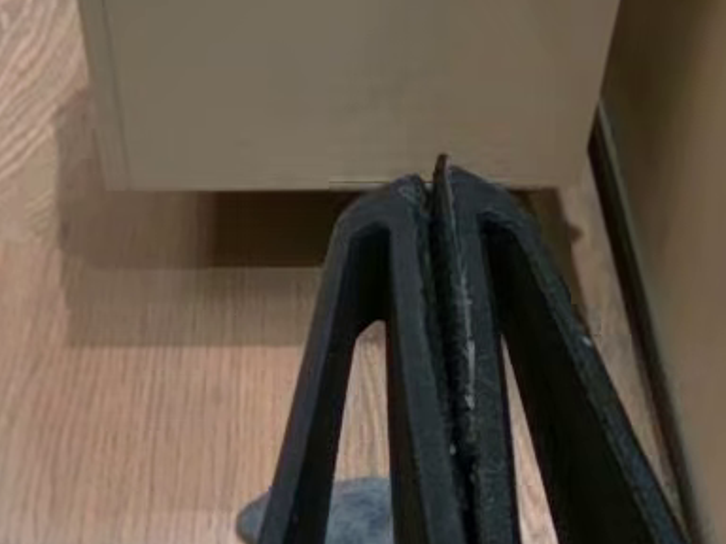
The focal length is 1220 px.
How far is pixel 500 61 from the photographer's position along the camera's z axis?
2.847 feet

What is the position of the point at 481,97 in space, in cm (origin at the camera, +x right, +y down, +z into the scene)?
(8.4, -13.1, 89.4)

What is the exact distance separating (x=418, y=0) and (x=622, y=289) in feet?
1.12

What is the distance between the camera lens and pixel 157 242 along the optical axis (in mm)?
1055

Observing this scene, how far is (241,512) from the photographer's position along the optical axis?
2.954 feet

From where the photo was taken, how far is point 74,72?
1.22m

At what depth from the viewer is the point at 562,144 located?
36.70 inches

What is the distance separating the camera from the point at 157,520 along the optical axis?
2.855 feet

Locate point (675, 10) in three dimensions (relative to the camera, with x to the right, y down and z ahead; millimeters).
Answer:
(225, -192, 883)

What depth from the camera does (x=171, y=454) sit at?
2.979 ft

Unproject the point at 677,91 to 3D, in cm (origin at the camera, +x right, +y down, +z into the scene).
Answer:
(22.4, -13.1, 87.5)

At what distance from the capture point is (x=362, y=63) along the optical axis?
0.86 m

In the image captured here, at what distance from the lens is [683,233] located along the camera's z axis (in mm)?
870
